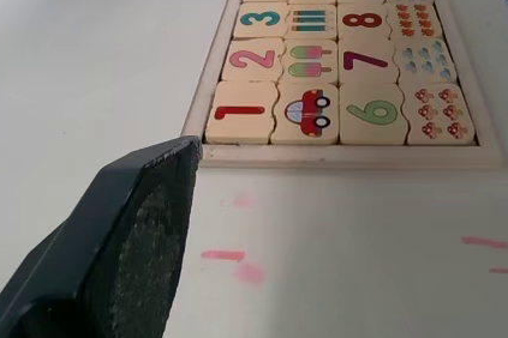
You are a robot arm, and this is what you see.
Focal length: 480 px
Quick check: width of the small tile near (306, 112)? about 28mm
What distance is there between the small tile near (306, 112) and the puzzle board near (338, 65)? about 37mm
